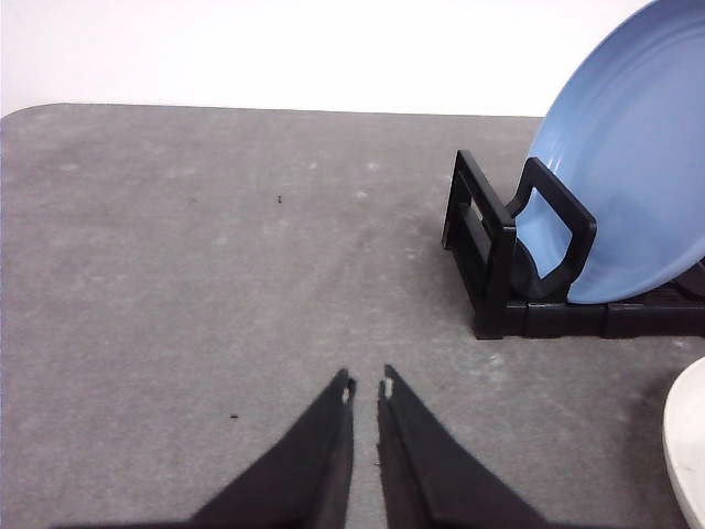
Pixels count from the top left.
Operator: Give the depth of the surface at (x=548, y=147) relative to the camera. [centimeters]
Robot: 39.9 centimeters.
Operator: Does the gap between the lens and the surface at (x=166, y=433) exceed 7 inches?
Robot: Yes.
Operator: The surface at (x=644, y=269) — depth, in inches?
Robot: 11.3 inches.
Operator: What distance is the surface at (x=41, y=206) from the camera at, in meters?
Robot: 0.431 meters.
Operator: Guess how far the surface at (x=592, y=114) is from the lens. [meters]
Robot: 0.380 meters.
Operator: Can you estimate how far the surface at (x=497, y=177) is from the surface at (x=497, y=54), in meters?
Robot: 0.245 meters.
